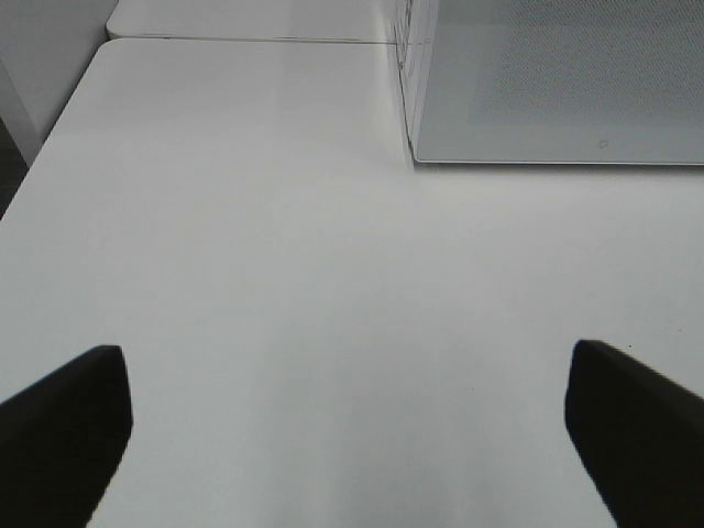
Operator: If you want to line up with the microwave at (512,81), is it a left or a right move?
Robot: Right, judging by the image.
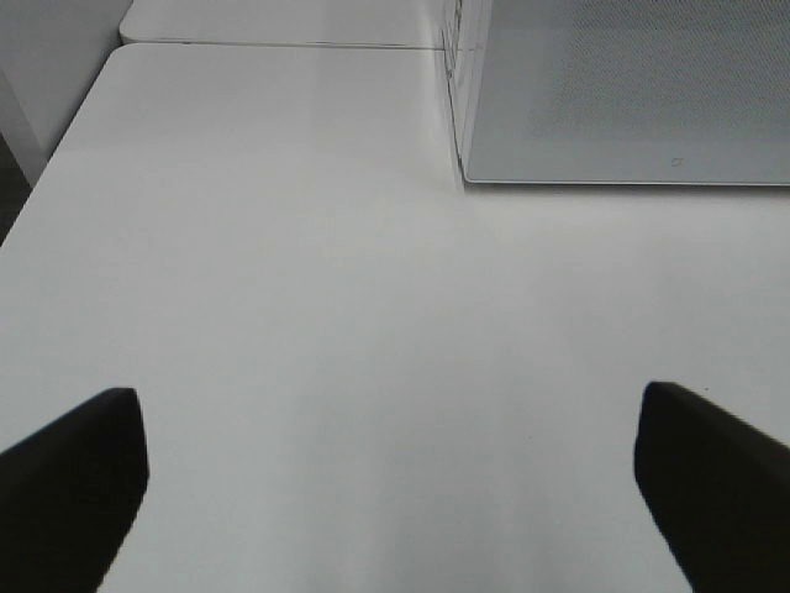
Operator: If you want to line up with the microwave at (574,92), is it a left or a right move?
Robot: Right, judging by the image.
